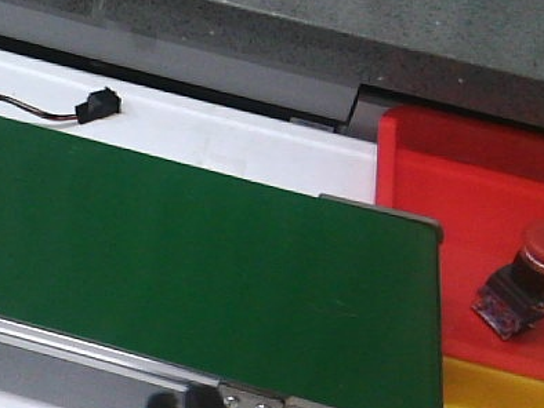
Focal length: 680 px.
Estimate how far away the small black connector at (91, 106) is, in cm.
59.1
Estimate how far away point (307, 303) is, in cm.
36.8
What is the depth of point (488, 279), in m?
0.449
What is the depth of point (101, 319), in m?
0.345
